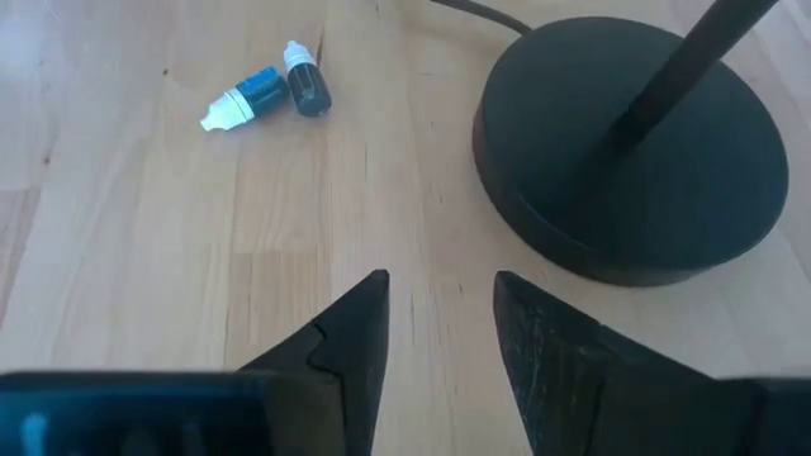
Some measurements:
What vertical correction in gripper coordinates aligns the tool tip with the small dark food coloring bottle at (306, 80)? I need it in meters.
up by 0.051 meters
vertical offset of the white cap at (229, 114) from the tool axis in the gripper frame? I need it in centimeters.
up by 3.5 centimeters
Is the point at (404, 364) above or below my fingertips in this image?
below
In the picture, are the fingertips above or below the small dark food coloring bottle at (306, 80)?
below
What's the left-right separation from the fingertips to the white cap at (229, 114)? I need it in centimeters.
left by 10.0 centimeters
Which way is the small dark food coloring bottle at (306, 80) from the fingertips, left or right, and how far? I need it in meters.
left by 0.062 meters
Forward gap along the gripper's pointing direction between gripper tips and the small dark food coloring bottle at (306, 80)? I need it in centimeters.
13.3 centimeters
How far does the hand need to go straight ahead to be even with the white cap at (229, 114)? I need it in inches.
4.8 inches
